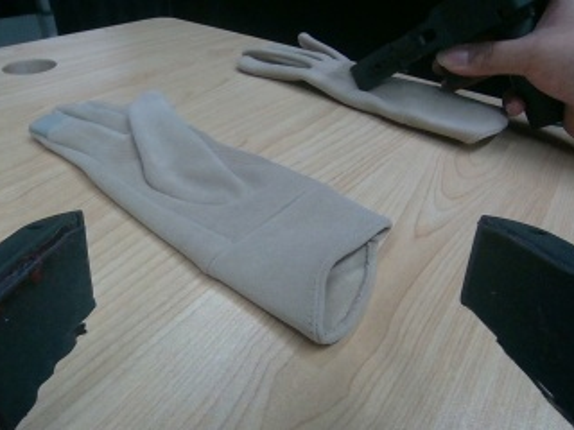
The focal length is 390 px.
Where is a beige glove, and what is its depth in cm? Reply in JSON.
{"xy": [426, 108], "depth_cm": 29.0}
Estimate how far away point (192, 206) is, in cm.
21.1
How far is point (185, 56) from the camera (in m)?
0.421
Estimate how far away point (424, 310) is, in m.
0.161
